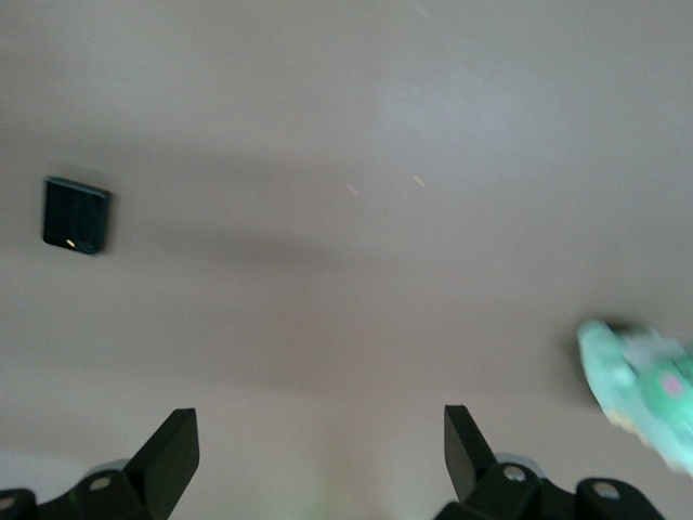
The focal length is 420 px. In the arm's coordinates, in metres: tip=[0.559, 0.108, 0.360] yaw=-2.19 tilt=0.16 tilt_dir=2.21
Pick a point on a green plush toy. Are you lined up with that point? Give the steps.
Green plush toy: at (642, 387)
Spot straight below the gripper: (351, 231)
Offset right in the image ≈ 0.308 m
Offset up in the image ≈ -0.146 m
Image right, in the arm's axes = (cos(yaw), sin(yaw)) = (cos(-2.19), sin(-2.19)) = (-0.580, -0.814)
Image up, in the arm's axes = (-sin(yaw), cos(yaw)) = (0.814, -0.580)
Move = offset right × image right + offset up × image up = 0.308 × (-0.580, -0.814) + (-0.146) × (0.814, -0.580) = (-0.297, -0.166) m
Target = tip + move = (0.559, 0.108) + (-0.297, -0.166) = (0.262, -0.058) m
Length of the move = √((-0.297)² + (-0.166)²) = 0.340 m
Lined up (within 0.02 m)? 0.340 ≥ 0.02, so no
